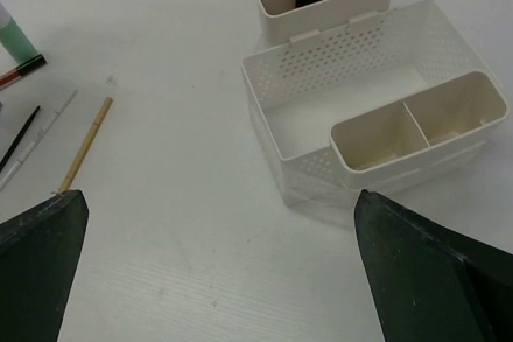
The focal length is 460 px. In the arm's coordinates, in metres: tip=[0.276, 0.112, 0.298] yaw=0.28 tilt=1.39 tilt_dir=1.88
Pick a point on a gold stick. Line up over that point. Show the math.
Gold stick: at (109, 102)
Spot straight below the gripper: (271, 331)
Error right in the picture ≈ -0.183 m
Error up in the picture ≈ 0.263 m
Picture right, in the arm's axes = (cos(yaw), sin(yaw)) = (cos(0.28), sin(0.28)) = (0.961, 0.276)
Picture up, in the arm's axes = (-sin(yaw), cos(yaw)) = (-0.276, 0.961)
Move = error right × picture right + error up × picture up = -0.183 × (0.961, 0.276) + 0.263 × (-0.276, 0.961) = (-0.248, 0.202) m
Target = tip + move = (0.276, 0.112) + (-0.248, 0.202) = (0.028, 0.314) m
Distance to move = √((-0.248)² + 0.202²) = 0.320 m
Lined up already (within 0.02 m)? 0.320 ≥ 0.02, so no
